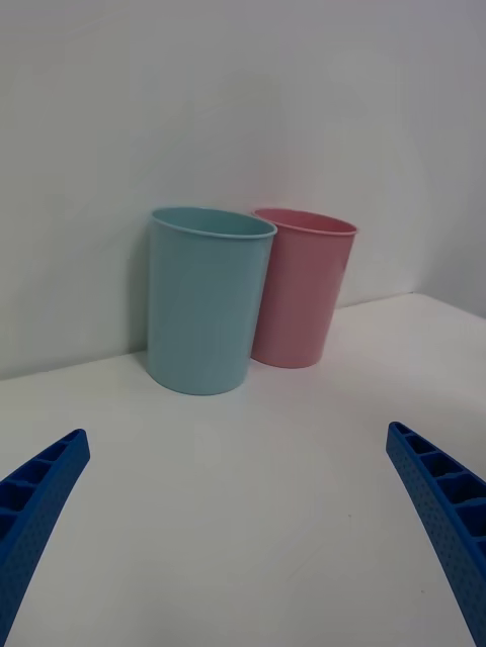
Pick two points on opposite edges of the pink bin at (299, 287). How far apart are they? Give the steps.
Actual size ≈ 26.7 cm
Opposite edges: (303, 367), (305, 213)
Size in pixels = √((305 - 303)² + (367 - 213)²) = 154 px
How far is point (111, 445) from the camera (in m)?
0.441
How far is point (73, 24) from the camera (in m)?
0.414
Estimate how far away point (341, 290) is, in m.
0.904
